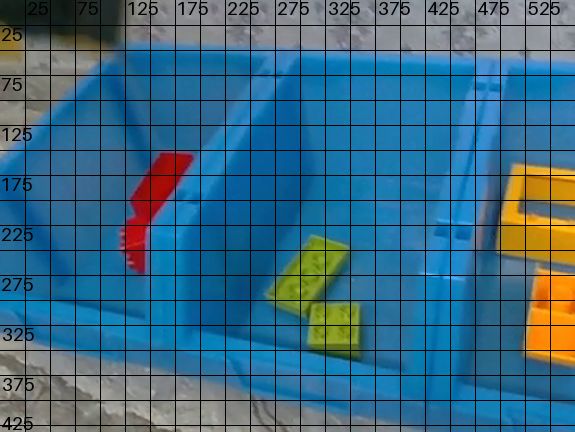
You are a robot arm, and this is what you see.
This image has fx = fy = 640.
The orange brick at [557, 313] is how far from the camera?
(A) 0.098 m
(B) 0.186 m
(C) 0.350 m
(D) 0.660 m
C
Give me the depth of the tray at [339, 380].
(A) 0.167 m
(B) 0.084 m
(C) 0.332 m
C
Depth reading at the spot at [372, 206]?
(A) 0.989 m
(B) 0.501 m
B
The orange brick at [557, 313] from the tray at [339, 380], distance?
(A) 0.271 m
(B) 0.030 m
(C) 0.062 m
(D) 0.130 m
D
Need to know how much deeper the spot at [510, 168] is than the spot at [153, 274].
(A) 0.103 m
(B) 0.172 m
A
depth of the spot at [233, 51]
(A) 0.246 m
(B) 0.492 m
B
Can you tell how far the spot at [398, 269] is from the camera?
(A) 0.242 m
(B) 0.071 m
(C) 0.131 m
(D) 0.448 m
D
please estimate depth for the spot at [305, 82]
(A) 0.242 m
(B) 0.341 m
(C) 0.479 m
C
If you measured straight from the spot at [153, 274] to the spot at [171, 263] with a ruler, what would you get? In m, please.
0.014 m
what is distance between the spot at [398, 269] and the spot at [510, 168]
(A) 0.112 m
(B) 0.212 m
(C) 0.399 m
A
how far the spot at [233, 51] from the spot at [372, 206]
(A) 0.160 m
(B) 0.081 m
A
